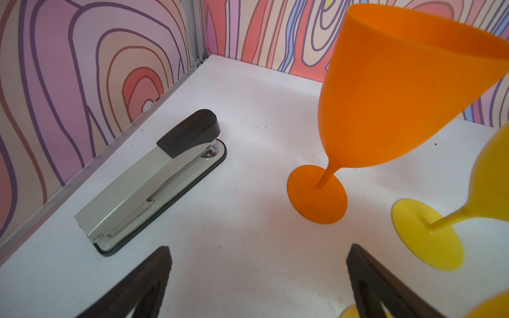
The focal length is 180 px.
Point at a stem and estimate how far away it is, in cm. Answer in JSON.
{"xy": [456, 216], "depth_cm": 17.6}
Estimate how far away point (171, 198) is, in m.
0.188
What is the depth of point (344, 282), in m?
0.166
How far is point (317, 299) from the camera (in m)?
0.156
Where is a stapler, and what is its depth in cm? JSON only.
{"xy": [188, 153], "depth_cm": 18.0}
